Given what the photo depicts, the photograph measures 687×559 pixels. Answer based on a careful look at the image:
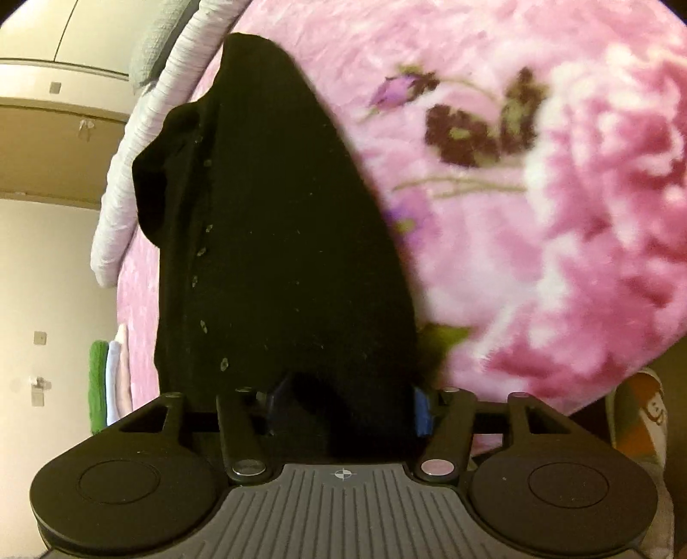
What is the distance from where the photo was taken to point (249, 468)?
0.056 m

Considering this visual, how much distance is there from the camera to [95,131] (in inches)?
57.31

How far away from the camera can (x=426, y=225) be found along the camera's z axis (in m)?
0.143

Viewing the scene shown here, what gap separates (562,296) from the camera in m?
0.101

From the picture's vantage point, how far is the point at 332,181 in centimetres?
16.2

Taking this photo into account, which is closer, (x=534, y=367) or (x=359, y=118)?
(x=534, y=367)

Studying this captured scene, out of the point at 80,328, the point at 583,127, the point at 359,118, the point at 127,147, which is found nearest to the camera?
the point at 583,127

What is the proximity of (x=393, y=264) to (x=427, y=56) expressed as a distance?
5.15 inches

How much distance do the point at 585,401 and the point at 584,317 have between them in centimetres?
3.5

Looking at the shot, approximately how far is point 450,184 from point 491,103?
0.047 m

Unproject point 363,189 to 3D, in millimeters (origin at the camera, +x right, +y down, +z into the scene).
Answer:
(9, -56, 158)

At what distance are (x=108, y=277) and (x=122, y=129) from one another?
132.1 cm

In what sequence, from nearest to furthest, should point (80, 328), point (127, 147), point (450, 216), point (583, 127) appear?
point (583, 127), point (450, 216), point (127, 147), point (80, 328)

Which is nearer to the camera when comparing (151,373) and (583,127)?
(583,127)

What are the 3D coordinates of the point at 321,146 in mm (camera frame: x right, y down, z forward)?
(-15, -91, 176)

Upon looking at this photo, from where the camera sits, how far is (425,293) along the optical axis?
142 mm

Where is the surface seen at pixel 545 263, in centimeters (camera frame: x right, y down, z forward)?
(7.7, -1.4, 10.5)

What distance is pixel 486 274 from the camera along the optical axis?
4.81 inches

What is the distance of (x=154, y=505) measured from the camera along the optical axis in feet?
0.133

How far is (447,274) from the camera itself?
135 millimetres

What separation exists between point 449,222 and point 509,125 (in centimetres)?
5.4

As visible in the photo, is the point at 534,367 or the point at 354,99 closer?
the point at 534,367

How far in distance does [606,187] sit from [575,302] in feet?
0.152
